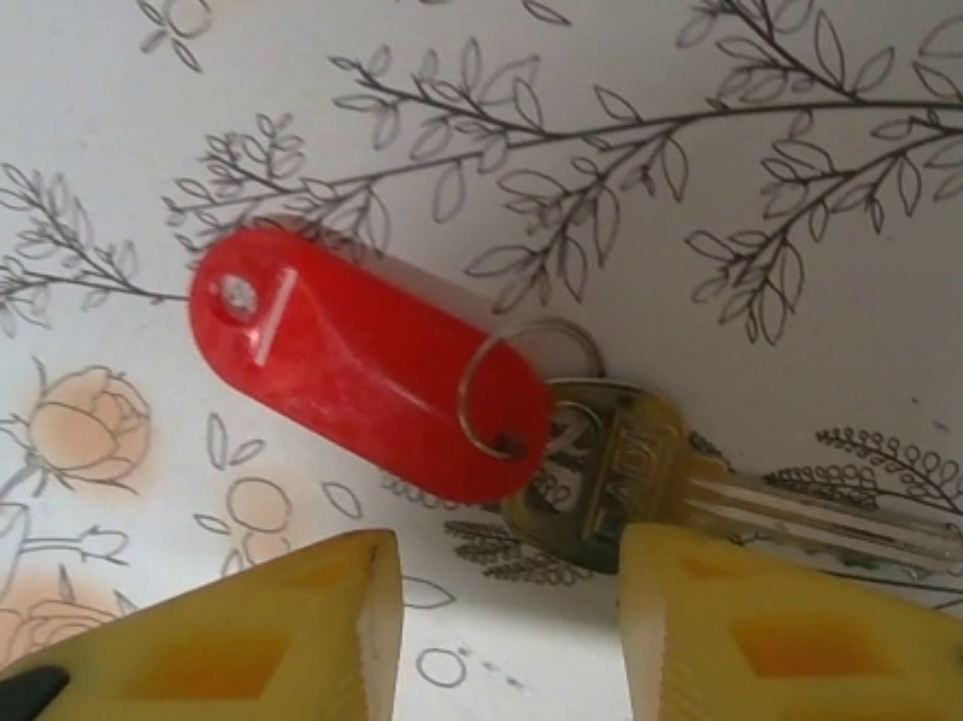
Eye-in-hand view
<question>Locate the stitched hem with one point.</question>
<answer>This image doesn't seem to have a stitched hem in it.</answer>
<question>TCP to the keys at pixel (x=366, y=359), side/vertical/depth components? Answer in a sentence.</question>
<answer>I can touch the keys at pixel (x=366, y=359) with my fingertips by moving 1.7cm left, 1.5cm up and 1.8cm forward.</answer>
